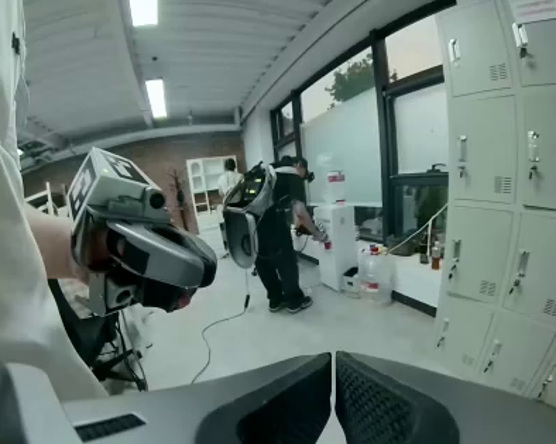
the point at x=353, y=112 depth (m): 2.22
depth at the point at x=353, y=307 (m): 1.67
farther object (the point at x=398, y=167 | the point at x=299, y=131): point at x=299, y=131
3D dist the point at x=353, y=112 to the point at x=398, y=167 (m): 0.89
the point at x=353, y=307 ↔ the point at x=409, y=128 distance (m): 1.69
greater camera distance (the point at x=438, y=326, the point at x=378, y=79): point at x=378, y=79
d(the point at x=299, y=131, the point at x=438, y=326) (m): 3.19
